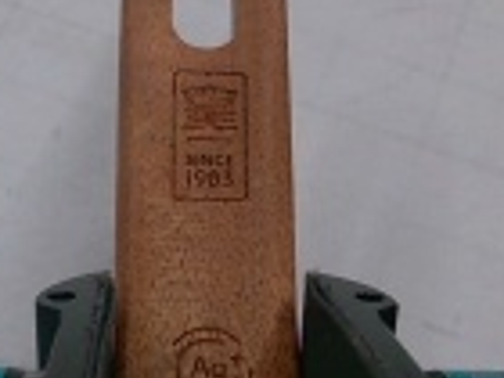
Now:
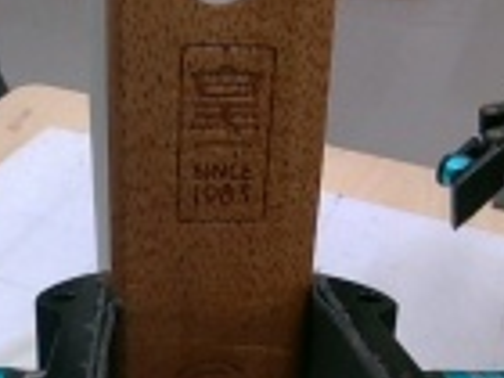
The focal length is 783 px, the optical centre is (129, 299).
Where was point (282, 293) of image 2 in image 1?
moved
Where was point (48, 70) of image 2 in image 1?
out of view
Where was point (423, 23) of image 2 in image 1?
out of view
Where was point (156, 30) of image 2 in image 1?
moved
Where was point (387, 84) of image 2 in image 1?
out of view
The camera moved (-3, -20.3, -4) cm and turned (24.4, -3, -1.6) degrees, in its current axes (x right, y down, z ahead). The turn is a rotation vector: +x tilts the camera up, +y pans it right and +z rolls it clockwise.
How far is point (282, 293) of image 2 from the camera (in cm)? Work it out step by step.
Match in image 1: it moved, so can't triangulate
Depth by eye: about 9.5 cm
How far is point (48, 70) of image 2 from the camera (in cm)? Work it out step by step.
Match in image 1: out of view, so can't triangulate
Depth by eye: about 222.0 cm
